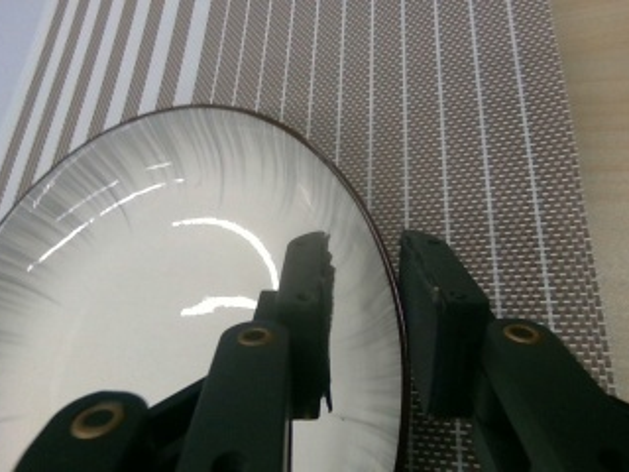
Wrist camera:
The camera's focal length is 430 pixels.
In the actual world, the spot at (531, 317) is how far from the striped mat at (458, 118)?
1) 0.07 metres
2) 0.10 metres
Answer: 1
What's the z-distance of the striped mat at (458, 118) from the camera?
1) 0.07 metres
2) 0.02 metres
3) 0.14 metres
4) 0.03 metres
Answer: 3
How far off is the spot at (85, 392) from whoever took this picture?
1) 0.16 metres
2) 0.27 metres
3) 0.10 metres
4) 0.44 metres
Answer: 1
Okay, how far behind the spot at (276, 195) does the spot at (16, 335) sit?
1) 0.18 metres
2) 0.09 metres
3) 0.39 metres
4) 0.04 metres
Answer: 4
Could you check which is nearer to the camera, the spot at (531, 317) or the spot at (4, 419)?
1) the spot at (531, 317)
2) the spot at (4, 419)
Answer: 1
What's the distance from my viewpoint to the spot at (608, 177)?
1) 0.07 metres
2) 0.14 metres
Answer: 2
